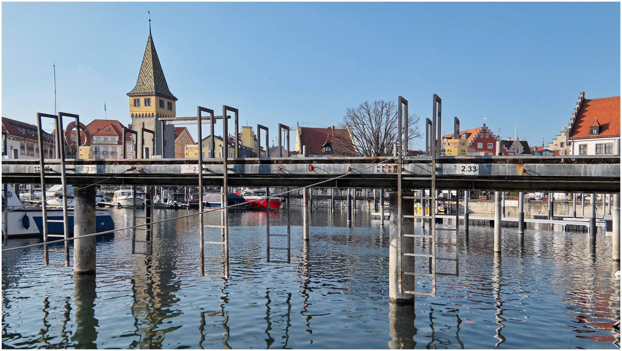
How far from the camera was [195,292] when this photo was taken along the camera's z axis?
18641 mm

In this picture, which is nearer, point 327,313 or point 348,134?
point 327,313

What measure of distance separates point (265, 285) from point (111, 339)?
24.5 ft

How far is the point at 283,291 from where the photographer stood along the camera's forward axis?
737 inches

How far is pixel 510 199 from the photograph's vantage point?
62000 mm

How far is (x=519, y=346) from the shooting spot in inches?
493

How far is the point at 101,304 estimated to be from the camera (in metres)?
16.6

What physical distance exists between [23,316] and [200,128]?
8566 millimetres

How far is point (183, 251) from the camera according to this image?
3008cm

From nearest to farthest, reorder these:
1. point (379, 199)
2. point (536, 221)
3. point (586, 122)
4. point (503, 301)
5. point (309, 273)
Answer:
point (503, 301)
point (309, 273)
point (536, 221)
point (586, 122)
point (379, 199)

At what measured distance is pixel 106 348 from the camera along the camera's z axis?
41.0 ft

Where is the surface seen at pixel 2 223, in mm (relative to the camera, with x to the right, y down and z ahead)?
(-22424, 3464, 33469)

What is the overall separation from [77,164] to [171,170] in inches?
186

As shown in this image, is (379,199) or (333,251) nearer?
(333,251)

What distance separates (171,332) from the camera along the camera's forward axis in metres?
13.7

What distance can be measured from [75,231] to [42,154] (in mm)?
3589

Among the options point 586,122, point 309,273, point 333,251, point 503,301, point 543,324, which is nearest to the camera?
point 543,324

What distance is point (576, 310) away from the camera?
16031mm

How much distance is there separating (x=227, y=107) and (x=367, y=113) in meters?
43.8

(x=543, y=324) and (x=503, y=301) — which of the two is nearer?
(x=543, y=324)

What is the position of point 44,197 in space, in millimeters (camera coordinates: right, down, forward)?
(-10904, 899, 18859)

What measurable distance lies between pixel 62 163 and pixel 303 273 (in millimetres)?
11671

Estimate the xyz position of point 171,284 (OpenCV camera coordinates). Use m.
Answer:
(-6.06, 4.75, 20.03)
